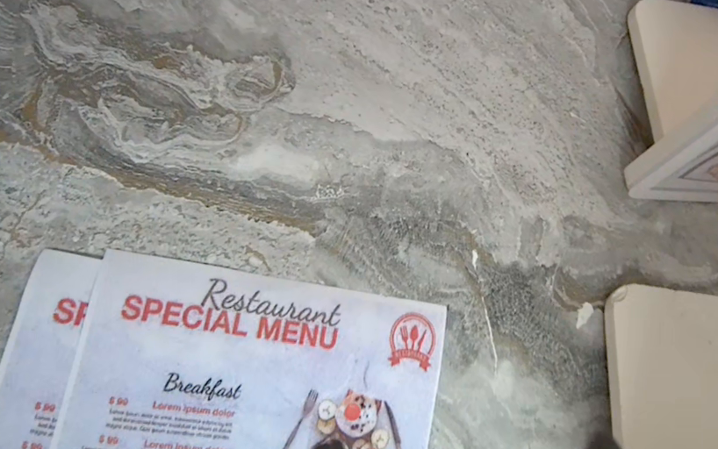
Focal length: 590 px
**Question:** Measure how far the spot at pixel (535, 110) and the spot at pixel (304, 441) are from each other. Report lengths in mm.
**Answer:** approx 171 mm

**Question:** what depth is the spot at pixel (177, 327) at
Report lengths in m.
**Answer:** I'd say 0.251 m.

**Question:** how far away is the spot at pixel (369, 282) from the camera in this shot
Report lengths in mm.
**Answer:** 265 mm from the camera.

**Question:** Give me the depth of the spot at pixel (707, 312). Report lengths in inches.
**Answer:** I'd say 11.1 in.

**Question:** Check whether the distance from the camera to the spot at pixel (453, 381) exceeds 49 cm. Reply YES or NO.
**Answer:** NO.

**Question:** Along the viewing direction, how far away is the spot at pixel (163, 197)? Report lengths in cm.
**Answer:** Approximately 25.4 cm.

